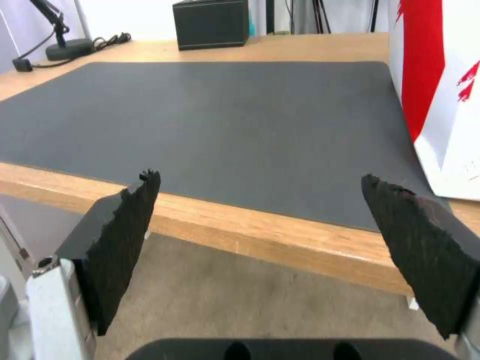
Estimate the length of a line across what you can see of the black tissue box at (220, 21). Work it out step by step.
Physical size ~ 20.9 cm
Edge pixels: (175, 25), (248, 20)
Apparent size = sqrt((248 - 175)**2 + (25 - 20)**2) = 73 px
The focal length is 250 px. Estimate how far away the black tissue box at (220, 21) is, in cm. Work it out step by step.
Distance from the camera = focal length * physical size / apparent size = 250 * 20.9 / 73 = 71.6 cm
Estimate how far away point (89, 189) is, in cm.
32.2
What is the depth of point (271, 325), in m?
1.001
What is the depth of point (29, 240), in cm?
102.6
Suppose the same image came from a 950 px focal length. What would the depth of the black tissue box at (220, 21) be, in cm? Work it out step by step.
Distance from the camera = focal length * physical size / apparent size = 950 * 20.9 / 73 = 272.0 cm
